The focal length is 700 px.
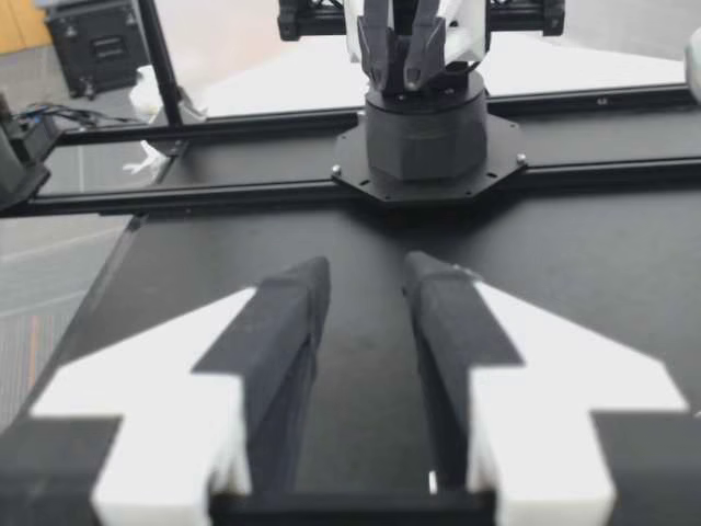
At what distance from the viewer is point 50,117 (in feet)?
2.951

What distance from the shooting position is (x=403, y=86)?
64.8 cm

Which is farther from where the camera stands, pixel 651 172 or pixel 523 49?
pixel 523 49

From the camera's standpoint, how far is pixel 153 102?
3.397 feet

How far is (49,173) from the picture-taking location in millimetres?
816

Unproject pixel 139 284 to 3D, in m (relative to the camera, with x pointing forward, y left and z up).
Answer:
(0.654, 0.195, -0.011)

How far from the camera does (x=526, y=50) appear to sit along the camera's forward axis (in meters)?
0.927

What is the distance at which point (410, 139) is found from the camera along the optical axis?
665mm

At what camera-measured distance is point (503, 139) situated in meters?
0.747

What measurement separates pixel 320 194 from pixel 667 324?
365mm

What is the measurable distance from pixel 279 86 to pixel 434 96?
32.2 centimetres

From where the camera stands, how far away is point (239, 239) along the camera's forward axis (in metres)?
0.700

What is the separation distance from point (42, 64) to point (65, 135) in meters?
2.803

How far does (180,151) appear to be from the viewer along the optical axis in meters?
0.873

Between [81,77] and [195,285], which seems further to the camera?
[81,77]

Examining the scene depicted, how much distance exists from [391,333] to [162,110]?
548 millimetres

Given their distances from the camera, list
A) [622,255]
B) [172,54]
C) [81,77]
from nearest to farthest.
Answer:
[622,255]
[172,54]
[81,77]

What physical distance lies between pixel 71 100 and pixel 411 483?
2.924 m

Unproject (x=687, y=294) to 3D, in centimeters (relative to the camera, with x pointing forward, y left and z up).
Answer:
(56.1, -27.4, -1.7)

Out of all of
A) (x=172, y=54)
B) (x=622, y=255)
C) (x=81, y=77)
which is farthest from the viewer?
(x=81, y=77)

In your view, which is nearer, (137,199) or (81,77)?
(137,199)

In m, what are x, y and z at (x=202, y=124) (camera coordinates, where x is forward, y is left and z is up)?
(0.892, 0.186, 0.190)

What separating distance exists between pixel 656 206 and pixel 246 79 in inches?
20.64
